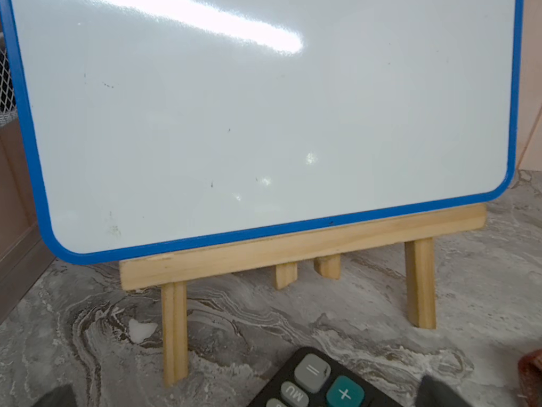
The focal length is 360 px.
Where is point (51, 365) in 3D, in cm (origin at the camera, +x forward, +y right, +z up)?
(22.2, -14.2, -9.7)

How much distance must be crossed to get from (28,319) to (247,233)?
177 millimetres

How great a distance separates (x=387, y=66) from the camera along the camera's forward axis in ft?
0.70

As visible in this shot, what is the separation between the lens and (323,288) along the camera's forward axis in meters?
0.29

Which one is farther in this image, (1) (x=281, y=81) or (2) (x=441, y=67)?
(2) (x=441, y=67)

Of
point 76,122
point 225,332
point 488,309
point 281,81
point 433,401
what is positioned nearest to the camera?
point 433,401

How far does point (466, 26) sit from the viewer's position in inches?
8.85

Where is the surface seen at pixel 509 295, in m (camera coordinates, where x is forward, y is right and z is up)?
(0.297, 0.185, -0.067)

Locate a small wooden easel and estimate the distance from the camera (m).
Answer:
(296, 245), 0.203 m

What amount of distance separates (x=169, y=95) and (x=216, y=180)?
49mm

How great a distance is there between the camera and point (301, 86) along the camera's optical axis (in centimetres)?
20.2

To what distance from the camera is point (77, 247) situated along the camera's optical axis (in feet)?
0.60

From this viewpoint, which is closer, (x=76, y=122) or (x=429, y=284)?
(x=76, y=122)

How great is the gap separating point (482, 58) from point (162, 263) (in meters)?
0.22

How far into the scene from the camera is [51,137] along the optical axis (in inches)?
6.68

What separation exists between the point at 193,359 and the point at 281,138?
0.14 m

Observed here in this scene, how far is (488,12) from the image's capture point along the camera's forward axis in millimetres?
228

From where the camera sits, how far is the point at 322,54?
0.665 ft
